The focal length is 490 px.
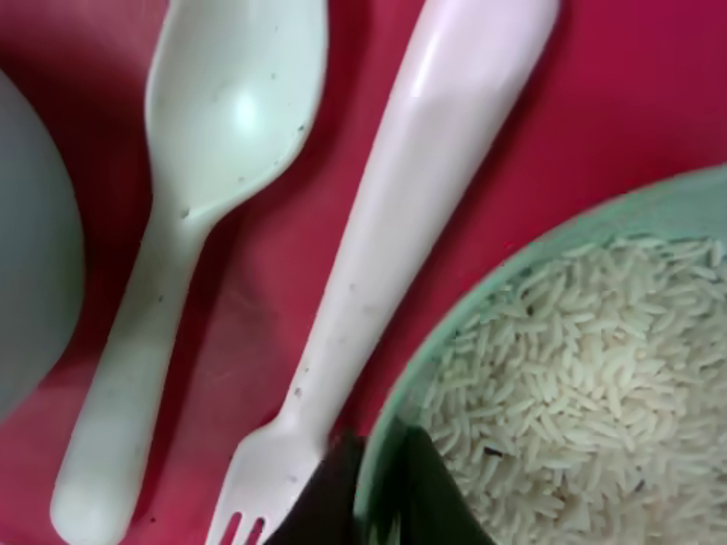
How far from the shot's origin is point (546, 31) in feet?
0.273

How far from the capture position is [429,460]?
0.077 metres

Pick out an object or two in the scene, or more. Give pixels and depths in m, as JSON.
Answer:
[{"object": "white spoon", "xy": [209, 180], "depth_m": 0.098}, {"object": "white fork", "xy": [383, 273], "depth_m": 0.097}]

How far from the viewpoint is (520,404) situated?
9.9 cm

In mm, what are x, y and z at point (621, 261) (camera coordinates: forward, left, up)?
(92, -49, 2)

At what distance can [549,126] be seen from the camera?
0.091 m

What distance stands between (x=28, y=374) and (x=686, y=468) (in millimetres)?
136

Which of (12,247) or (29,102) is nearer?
(12,247)

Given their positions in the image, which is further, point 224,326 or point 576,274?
point 224,326

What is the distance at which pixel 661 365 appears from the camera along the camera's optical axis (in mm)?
95

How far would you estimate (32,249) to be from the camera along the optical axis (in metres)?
0.094

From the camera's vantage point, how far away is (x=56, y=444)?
135mm

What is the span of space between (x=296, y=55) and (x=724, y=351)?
0.099 m

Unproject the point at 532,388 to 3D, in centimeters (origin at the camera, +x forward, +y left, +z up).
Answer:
(9.8, -3.4, -2.3)

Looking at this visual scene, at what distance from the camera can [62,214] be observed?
0.347 feet

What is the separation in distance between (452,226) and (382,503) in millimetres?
53

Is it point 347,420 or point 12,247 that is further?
point 347,420

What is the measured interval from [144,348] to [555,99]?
0.101 metres
